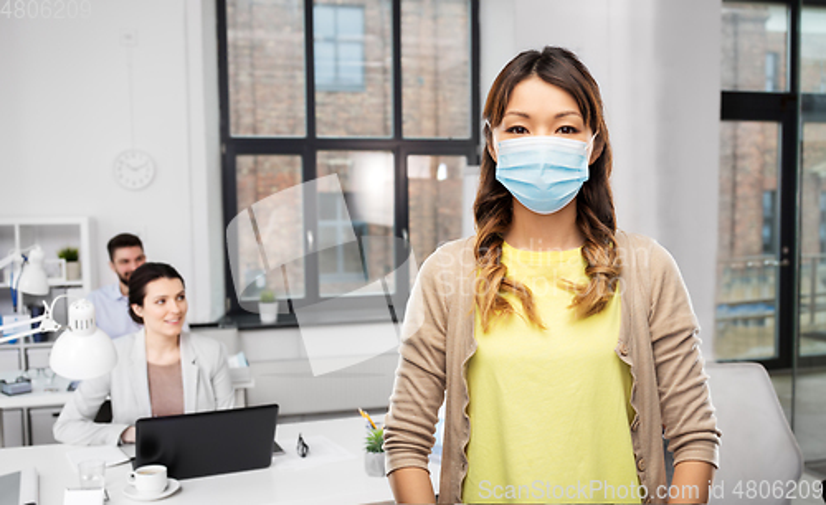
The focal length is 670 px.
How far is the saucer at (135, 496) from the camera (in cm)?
189.1
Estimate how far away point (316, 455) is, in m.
2.224
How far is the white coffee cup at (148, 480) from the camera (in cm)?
186.3
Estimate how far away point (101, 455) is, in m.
2.197
